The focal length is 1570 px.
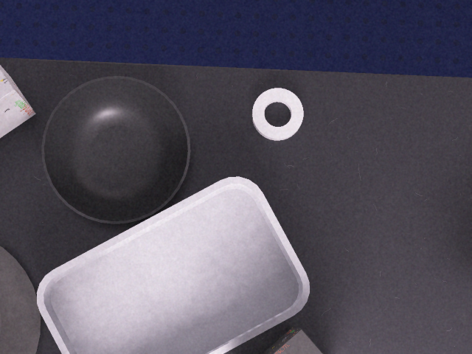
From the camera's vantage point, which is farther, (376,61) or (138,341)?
(376,61)

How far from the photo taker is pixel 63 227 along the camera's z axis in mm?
1836

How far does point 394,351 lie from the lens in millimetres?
1831

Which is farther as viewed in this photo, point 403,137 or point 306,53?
point 306,53

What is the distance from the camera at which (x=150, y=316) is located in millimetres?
1826

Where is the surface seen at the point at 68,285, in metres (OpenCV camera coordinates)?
(-0.195, 0.127, 1.828)

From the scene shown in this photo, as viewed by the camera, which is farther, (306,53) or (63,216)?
(306,53)

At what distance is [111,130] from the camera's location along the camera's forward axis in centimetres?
184.2

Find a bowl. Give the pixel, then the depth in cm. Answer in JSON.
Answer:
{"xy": [116, 150], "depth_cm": 184.1}

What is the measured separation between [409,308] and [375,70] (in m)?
0.93

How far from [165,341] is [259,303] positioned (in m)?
0.12

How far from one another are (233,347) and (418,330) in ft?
0.76

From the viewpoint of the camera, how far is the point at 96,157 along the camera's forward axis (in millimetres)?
1840

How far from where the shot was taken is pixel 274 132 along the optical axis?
183.0 centimetres

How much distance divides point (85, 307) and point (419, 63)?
1.06m

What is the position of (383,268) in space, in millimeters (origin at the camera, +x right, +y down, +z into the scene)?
(172, 107, 1838)

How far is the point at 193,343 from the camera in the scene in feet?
5.99

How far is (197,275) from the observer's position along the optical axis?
6.007ft
